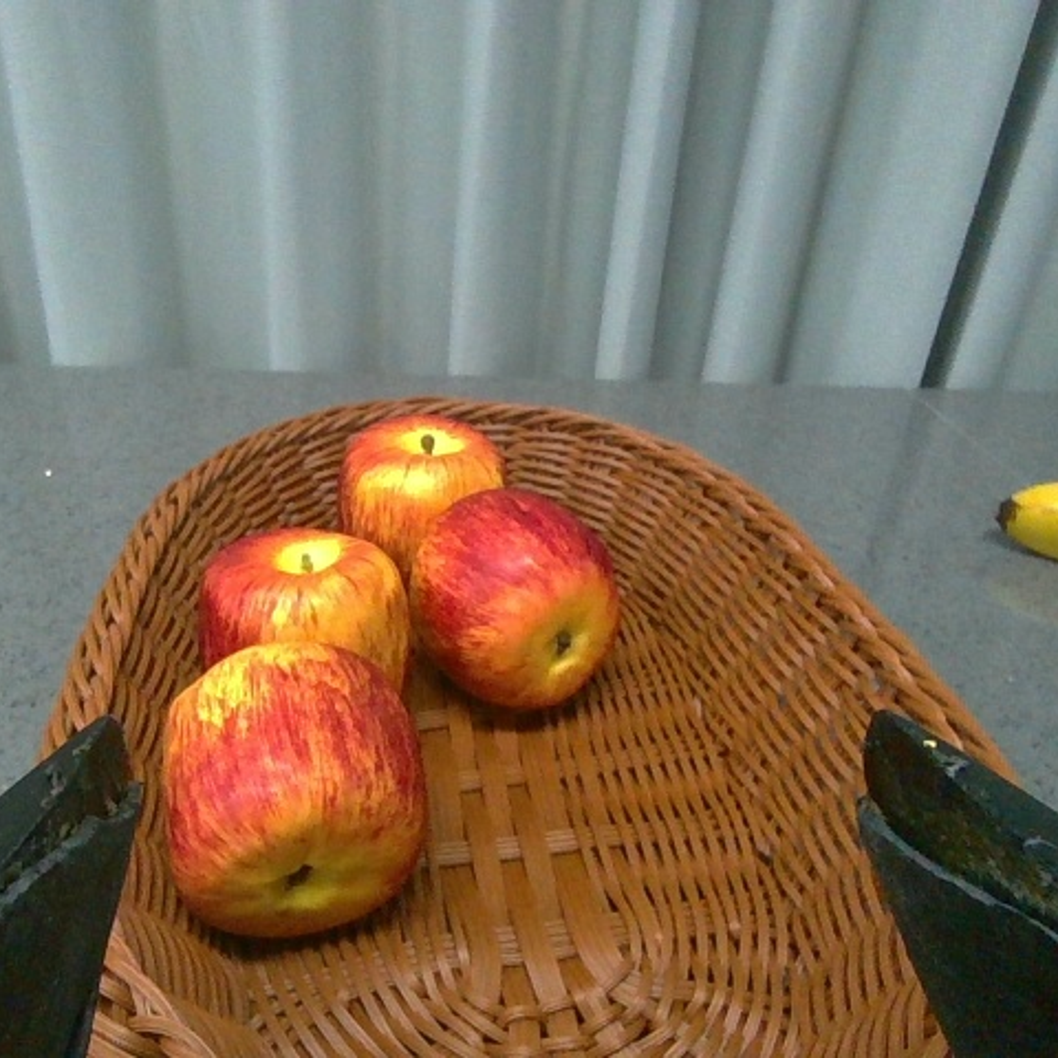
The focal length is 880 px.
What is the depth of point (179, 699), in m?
0.23
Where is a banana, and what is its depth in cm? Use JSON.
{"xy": [1054, 519], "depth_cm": 41.7}
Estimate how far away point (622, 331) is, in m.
0.64
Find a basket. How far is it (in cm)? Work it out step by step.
Position in the image: (644, 880)
Endpoints: (47, 727), (979, 727)
Span in pixels = 979 - 47 = 932 px
Actual span ≈ 24.1 cm
Depth = focal length · actual span / span in pixels = 880 · 24.1 / 932 = 22.8 cm
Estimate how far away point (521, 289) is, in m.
0.65
